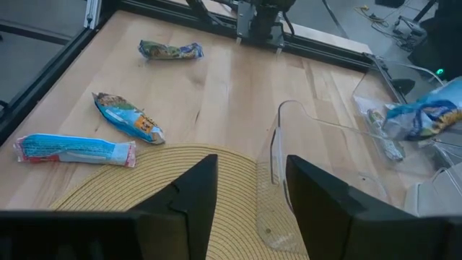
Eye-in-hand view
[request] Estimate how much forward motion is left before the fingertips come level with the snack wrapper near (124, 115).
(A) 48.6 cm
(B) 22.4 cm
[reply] B
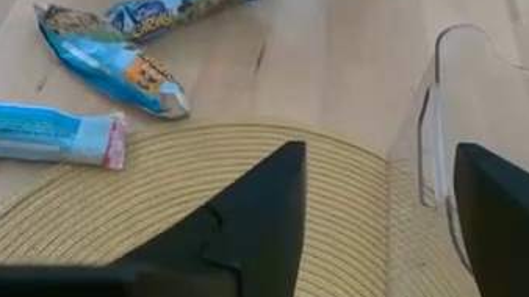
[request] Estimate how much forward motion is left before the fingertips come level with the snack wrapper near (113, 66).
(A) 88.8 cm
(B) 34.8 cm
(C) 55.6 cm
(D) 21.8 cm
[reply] D
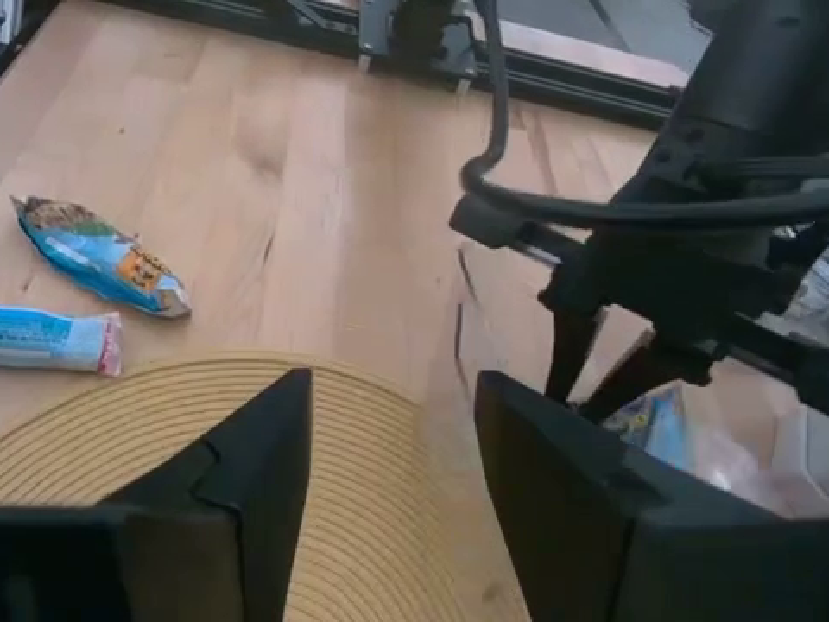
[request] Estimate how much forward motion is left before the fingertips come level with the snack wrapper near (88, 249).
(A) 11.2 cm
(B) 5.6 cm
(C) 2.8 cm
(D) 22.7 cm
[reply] D
